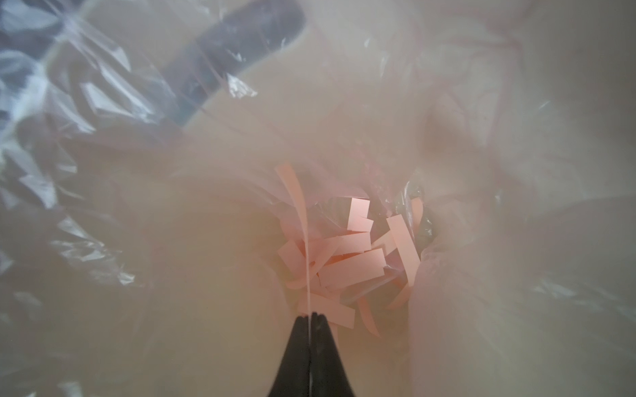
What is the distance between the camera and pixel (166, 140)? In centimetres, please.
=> about 9.3 centimetres
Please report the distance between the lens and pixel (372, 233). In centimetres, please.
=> about 25.6 centimetres
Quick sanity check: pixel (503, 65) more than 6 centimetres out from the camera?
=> yes
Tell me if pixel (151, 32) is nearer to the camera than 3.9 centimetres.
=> no
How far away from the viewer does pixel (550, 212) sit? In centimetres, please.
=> about 11.7 centimetres
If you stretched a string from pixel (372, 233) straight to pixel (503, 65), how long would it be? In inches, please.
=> about 7.3 inches
